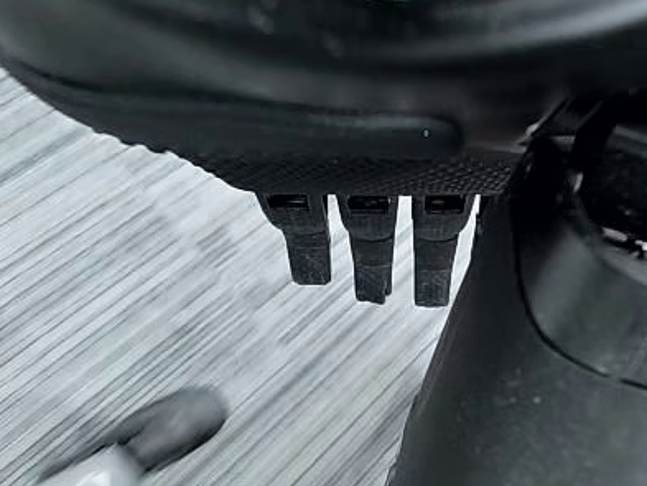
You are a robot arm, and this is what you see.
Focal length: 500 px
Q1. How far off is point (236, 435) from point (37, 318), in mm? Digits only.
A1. 224

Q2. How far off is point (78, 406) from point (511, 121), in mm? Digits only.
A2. 566

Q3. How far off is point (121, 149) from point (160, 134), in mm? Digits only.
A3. 552

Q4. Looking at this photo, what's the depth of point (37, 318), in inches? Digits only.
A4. 20.9

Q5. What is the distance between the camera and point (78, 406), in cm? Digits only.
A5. 52.8

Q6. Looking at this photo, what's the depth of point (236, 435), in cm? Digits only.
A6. 56.3

